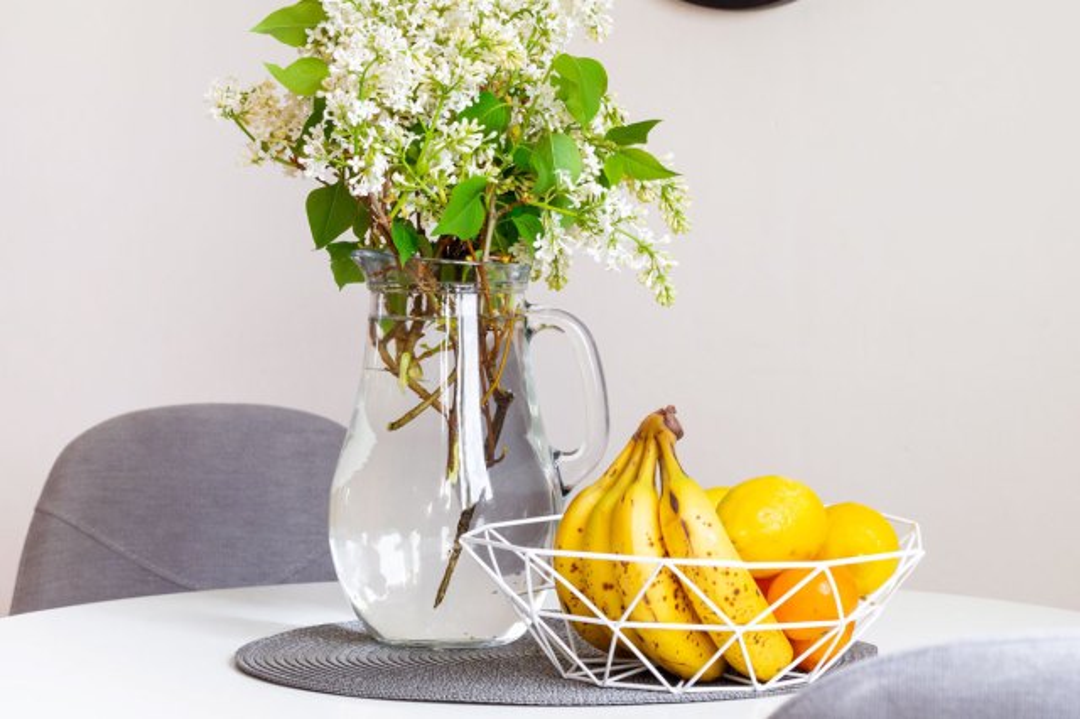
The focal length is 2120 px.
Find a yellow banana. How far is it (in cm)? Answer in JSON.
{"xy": [716, 583], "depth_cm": 125.3}
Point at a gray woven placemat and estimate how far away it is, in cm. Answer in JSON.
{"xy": [444, 674], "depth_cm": 132.0}
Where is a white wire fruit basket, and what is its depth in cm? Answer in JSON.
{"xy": [621, 657], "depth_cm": 135.0}
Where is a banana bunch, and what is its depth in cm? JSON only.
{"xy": [648, 586], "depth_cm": 125.0}
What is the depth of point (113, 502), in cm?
207.7
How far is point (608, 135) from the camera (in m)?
1.47
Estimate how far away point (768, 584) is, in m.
1.30
